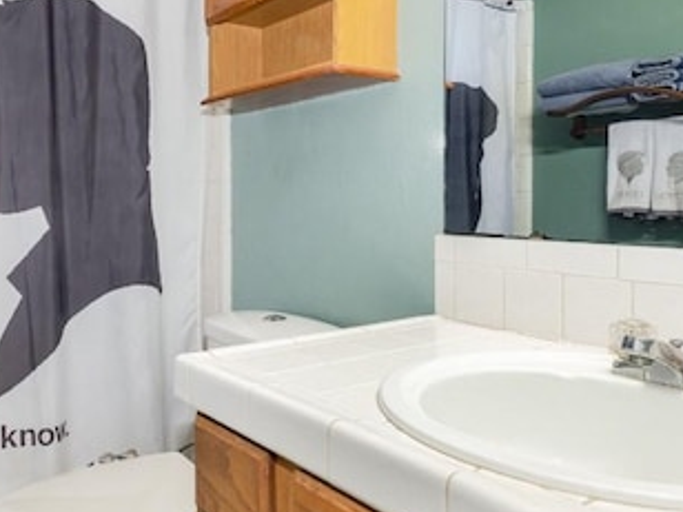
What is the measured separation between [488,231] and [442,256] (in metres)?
0.11

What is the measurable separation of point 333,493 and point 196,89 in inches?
54.0

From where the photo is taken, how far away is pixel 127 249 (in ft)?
5.50

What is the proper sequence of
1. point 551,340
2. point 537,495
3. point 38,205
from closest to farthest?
point 537,495
point 551,340
point 38,205

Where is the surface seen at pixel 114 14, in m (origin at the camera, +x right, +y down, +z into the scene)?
(-0.62, -0.66, 1.60)

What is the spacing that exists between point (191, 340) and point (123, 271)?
1.02 feet

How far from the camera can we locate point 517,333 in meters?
1.14

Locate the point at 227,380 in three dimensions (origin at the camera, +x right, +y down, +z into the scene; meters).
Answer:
(-0.15, 0.16, 0.83)

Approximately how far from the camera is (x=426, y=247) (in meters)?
1.30

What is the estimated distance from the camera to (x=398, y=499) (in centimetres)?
62

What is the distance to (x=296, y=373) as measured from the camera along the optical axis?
866mm

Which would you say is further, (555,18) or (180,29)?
(180,29)

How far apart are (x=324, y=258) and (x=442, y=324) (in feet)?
1.41

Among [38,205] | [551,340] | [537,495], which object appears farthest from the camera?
[38,205]

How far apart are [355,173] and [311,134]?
19cm

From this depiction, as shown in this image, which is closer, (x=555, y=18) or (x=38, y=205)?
(x=555, y=18)

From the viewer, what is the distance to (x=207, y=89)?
1.79 m

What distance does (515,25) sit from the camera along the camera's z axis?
1151mm

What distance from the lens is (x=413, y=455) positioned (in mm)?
612

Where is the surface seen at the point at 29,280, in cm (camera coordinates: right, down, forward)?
(-80, 6, 153)

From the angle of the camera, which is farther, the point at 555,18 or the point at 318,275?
the point at 318,275

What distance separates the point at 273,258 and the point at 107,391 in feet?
1.90

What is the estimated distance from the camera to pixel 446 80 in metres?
1.25
